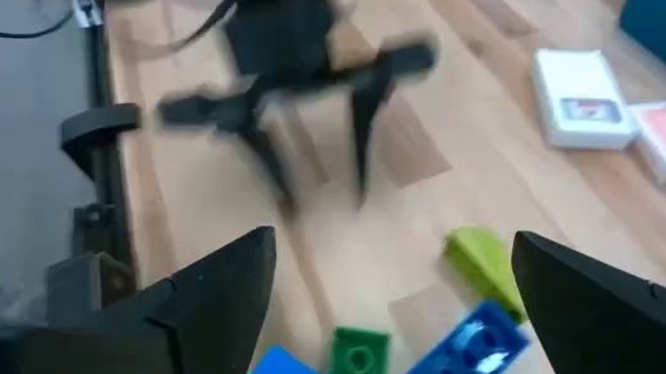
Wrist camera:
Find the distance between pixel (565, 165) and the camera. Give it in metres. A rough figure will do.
0.31
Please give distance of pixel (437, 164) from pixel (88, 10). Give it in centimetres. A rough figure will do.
38
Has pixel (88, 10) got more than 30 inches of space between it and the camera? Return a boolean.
false
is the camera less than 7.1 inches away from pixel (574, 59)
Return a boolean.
false
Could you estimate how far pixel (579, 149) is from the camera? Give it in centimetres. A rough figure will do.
31
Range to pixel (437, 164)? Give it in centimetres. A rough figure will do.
31
